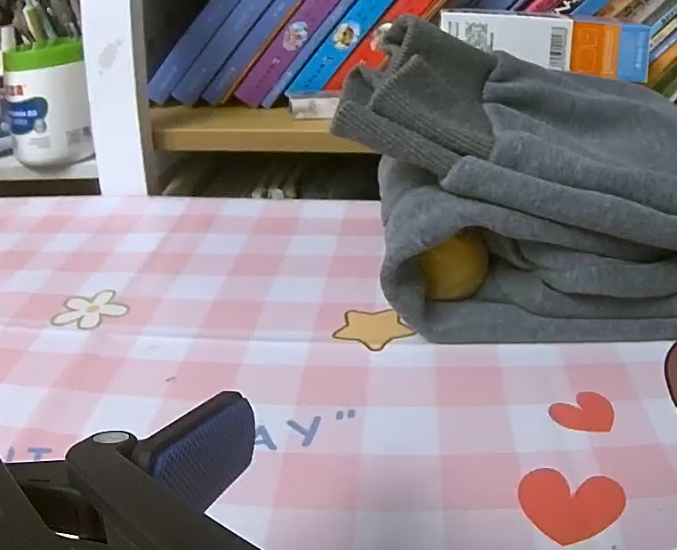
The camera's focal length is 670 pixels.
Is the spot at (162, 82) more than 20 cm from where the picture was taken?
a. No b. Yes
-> b
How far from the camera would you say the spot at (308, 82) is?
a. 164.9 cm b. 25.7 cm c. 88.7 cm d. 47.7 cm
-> d
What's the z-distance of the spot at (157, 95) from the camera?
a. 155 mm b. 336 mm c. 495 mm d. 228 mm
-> c
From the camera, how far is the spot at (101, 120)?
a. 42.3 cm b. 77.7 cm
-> a
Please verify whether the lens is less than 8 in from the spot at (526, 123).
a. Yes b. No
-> b
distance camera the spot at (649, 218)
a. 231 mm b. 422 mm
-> a
